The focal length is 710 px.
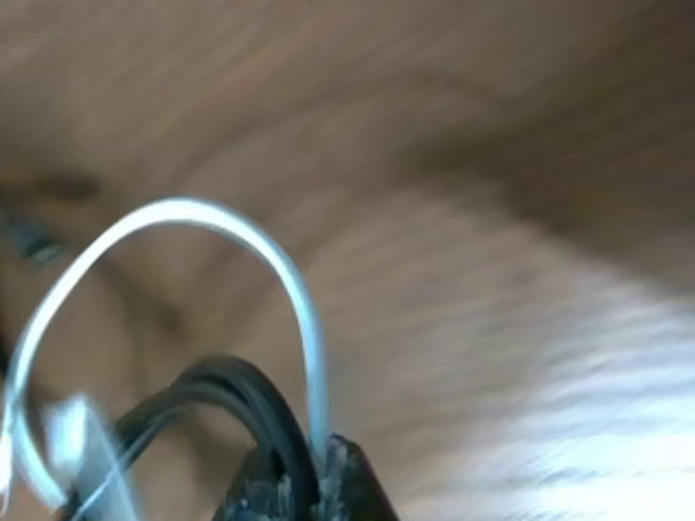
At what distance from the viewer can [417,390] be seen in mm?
161

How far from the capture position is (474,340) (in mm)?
153

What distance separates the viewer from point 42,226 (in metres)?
0.221

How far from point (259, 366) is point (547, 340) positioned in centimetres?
7.4

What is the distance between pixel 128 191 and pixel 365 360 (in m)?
0.085

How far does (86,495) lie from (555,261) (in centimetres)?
17.1

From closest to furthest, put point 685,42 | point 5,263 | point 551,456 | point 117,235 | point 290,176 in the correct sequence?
point 685,42
point 551,456
point 290,176
point 117,235
point 5,263

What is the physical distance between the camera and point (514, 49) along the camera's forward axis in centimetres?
14.0

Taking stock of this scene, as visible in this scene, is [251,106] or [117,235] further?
[117,235]

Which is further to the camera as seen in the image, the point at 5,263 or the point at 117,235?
the point at 5,263

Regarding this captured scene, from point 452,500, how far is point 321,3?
11.5cm

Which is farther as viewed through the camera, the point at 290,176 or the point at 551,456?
the point at 290,176

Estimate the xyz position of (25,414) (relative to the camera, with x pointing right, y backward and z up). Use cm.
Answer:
(-11.4, -24.1, -5.5)

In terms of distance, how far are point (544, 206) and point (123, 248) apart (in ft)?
0.394

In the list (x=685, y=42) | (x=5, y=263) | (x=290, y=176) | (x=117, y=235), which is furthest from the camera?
(x=5, y=263)

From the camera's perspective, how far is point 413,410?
0.163 meters

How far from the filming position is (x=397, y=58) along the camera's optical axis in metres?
0.152

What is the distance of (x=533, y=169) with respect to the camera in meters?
0.142

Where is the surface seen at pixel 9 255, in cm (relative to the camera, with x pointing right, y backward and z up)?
(-11.5, -23.2, 0.2)

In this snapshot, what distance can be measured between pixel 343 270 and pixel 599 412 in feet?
0.204

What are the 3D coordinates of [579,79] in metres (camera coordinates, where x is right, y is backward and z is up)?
(0.042, -0.135, 0.033)

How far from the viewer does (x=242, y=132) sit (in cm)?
17.6

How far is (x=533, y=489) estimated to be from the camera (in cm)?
15.1
